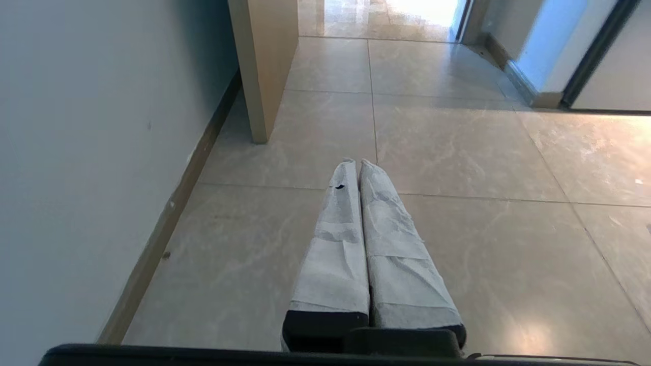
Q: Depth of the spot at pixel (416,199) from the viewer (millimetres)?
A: Around 1042 mm.
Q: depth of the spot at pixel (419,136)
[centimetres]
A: Around 127.2 cm.
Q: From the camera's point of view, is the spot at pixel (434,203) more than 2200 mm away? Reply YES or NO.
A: NO.
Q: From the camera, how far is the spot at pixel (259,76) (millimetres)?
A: Around 1038 mm.
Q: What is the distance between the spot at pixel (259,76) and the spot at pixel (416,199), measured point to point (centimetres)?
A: Around 62.9 cm.
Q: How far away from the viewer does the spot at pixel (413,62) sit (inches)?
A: Around 67.8 in.
